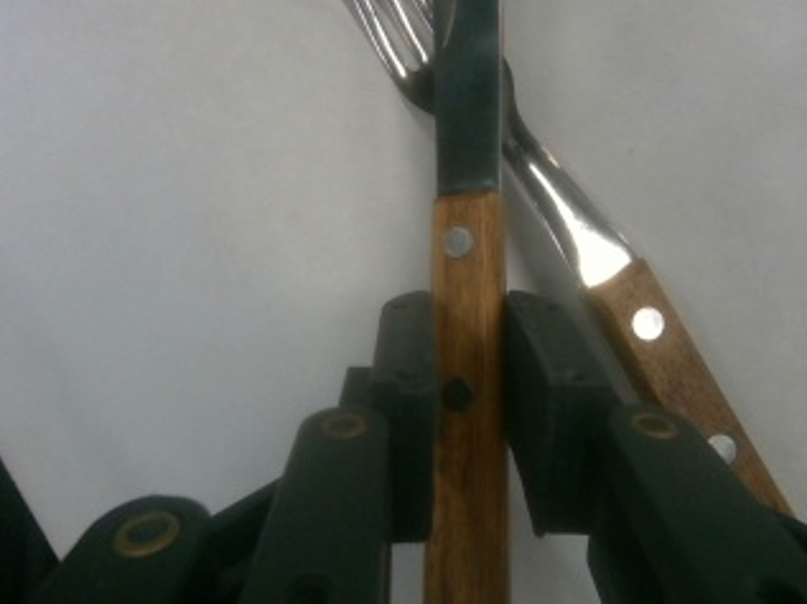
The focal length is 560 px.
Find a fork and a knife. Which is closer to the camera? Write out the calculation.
Fork: at (594, 263), depth ≈ 10.5 cm
Knife: at (467, 350), depth ≈ 8.4 cm
Compare the depths: 8.4 < 10.5
Closer to the camera: knife
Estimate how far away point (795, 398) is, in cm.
12.0
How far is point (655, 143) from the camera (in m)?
0.128
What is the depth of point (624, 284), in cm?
10.3
